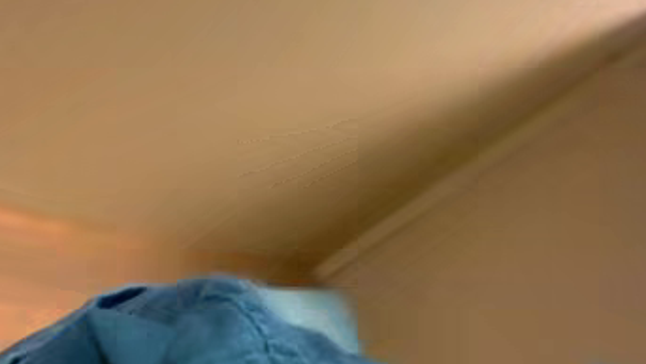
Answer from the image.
3D dist the spot at pixel [518, 232] to the spot at pixel [379, 263]: 24 centimeters
3D dist the spot at pixel [183, 61] to the spot at pixel [639, 68]: 67 centimeters
3D dist the spot at pixel [40, 210] to the spot at pixel [55, 183]: 5 centimeters
